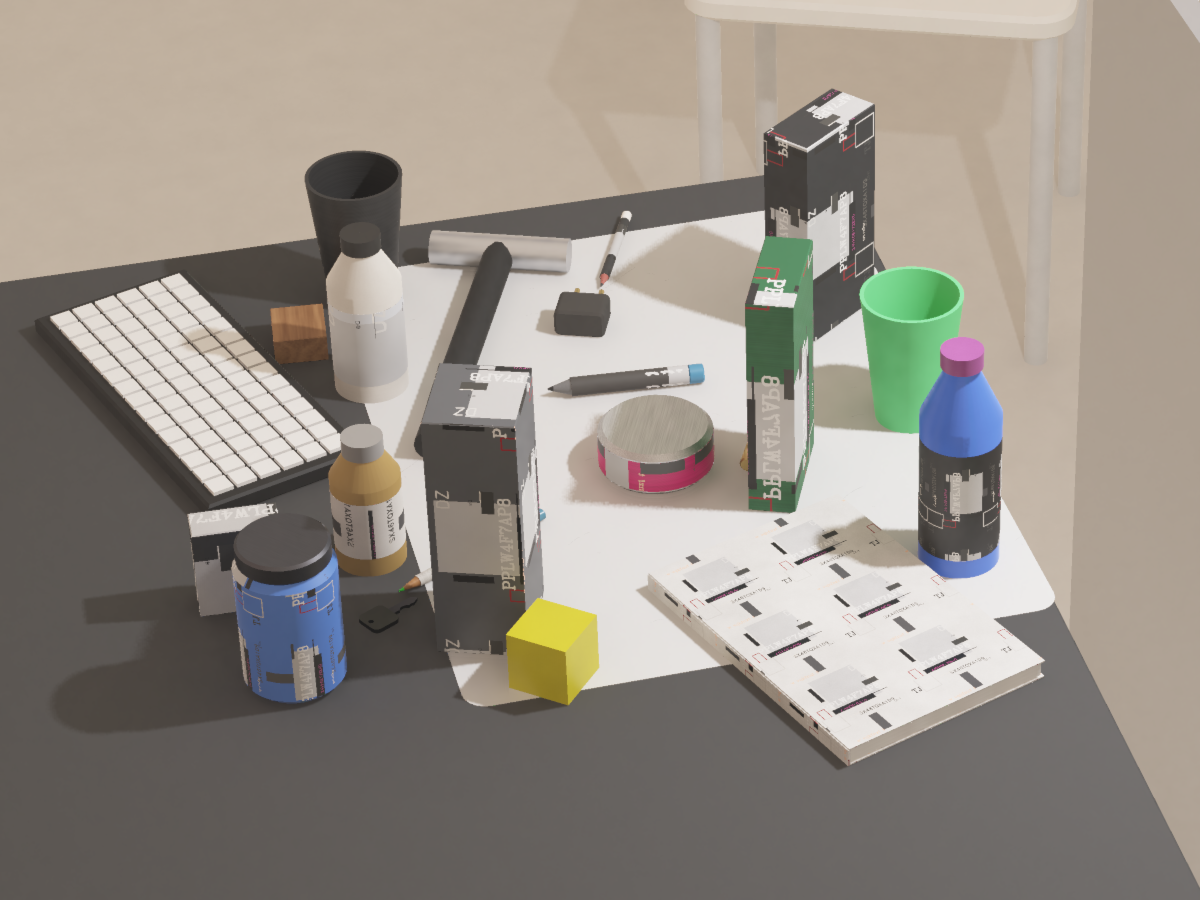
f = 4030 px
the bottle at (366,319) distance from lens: 2.99 meters
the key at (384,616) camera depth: 2.81 meters
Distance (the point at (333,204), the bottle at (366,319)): 0.12 meters
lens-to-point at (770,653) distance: 2.74 meters
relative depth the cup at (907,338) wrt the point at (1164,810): -0.50 meters
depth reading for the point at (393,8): 5.46 meters
